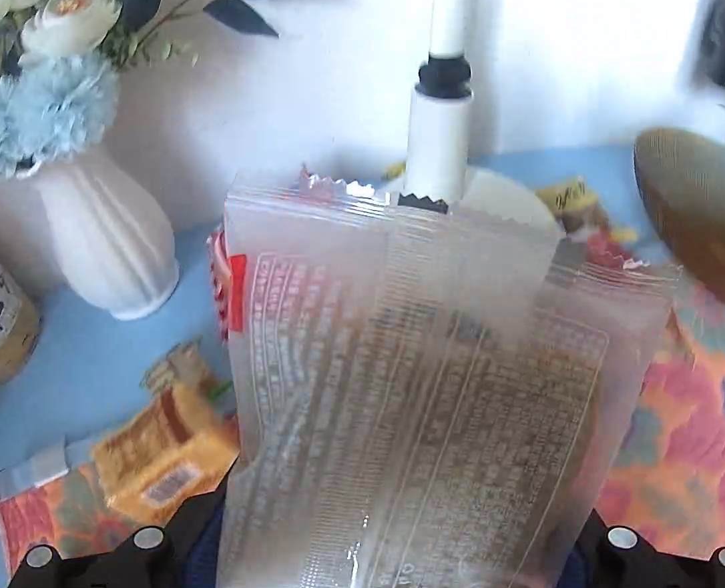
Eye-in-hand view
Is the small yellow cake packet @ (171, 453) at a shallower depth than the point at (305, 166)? Yep.
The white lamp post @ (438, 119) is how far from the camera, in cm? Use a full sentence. In this image, the depth of the white lamp post @ (438, 119) is roughly 27.6 centimetres.
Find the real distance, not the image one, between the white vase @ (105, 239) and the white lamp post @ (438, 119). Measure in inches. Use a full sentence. The white lamp post @ (438, 119) lies at a distance from the white vase @ (105, 239) of about 9.8 inches.
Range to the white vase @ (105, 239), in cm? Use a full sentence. From where the picture was taken, the white vase @ (105, 239) is about 24.7 centimetres away.
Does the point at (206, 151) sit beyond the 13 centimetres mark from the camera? Yep.
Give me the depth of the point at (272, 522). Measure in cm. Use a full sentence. The z-distance from the camera to the point at (272, 522) is 6.8 centimetres.
